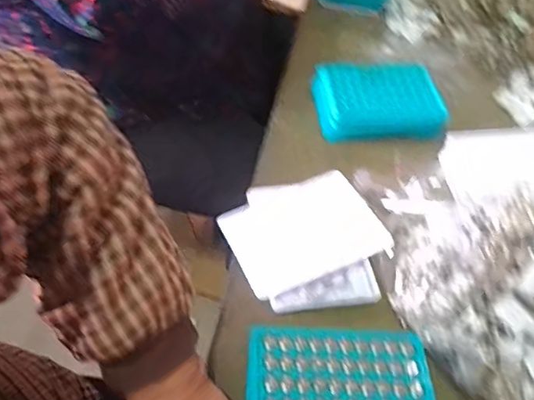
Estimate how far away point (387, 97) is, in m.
0.589
